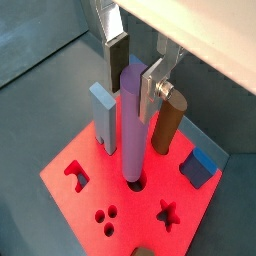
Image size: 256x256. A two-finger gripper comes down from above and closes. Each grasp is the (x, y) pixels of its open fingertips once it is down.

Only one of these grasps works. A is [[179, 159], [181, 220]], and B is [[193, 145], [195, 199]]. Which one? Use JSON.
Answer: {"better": "B", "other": "slips"}

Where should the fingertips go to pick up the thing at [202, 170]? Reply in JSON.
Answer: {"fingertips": [[179, 163], [212, 178]]}

